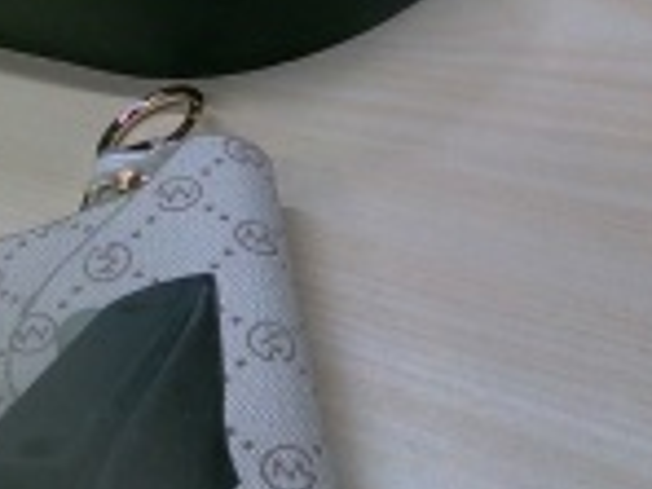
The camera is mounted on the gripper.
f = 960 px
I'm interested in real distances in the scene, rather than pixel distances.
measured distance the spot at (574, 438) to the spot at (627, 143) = 7 cm
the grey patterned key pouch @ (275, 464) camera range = 15 cm
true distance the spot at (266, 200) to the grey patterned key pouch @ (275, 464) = 6 cm
